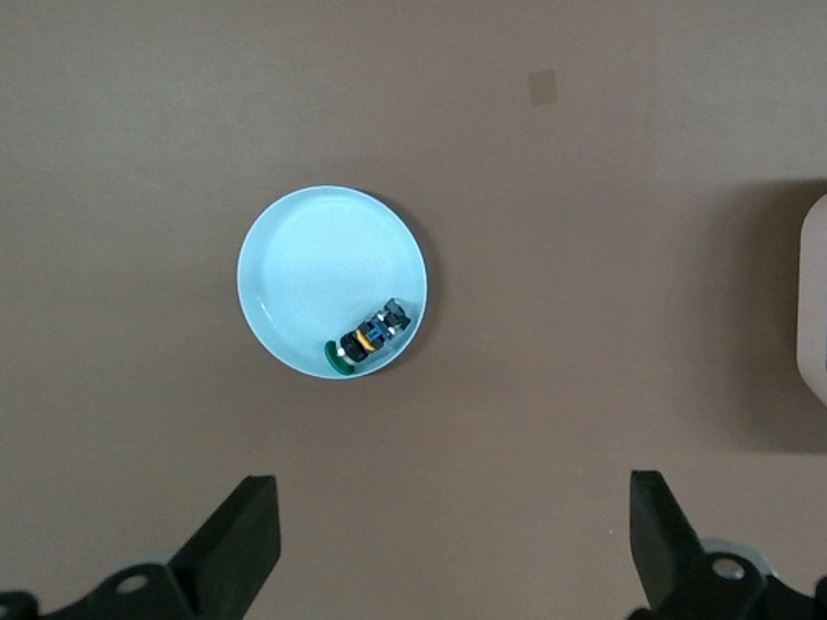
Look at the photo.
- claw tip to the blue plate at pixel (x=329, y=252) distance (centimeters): 44
